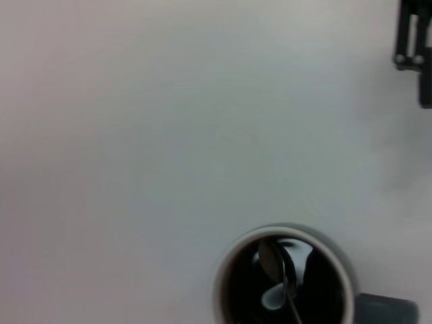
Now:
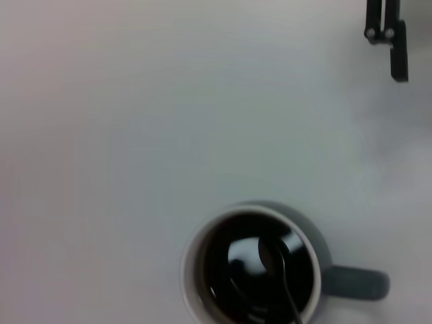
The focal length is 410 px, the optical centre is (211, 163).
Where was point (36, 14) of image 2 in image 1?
[72, 32]
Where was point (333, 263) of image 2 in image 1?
[361, 290]
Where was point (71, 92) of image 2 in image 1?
[102, 108]
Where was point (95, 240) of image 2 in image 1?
[119, 255]
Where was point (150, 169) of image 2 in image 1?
[178, 185]
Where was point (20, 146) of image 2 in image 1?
[49, 158]
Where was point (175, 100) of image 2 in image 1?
[204, 118]
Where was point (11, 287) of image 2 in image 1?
[32, 298]
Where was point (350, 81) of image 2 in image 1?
[381, 106]
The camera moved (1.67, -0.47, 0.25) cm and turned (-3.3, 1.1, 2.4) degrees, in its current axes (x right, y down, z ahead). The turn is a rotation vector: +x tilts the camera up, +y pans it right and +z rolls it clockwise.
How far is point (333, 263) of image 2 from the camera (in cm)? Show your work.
Match in image 1: (361, 290)
Lens distortion: small
Corrected for the turn = (361, 290) rotated by (3.3, -1.1, -2.4) degrees = (354, 258)
Parallax in x = 354 − 333 = 21 px
Pixels from centre = 354 − 211 = 143 px
Depth = (focal length × move right − pixels from centre × move ahead) ÷ parallax = (410 × 1.67 − 143 × 0.25) ÷ 21 = (684.7 − 35.75) ÷ 21 = 648.95 ÷ 21 = 30.9 cm
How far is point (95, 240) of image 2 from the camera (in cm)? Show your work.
Match in image 1: (119, 255)
Lens distortion: small
Corrected for the turn = (119, 255) rotated by (3.3, -1.1, -2.4) degrees = (115, 235)
Parallax in x = 115 − 95 = 20 px
Pixels from centre = 115 − 211 = -96 px
Depth = (focal length × move right − pixels from centre × move ahead) ÷ parallax = (410 × 1.67 − (-96) × 0.25) ÷ 20 = (684.7 − (-24)) ÷ 20 = 708.7 ÷ 20 = 35.4 cm
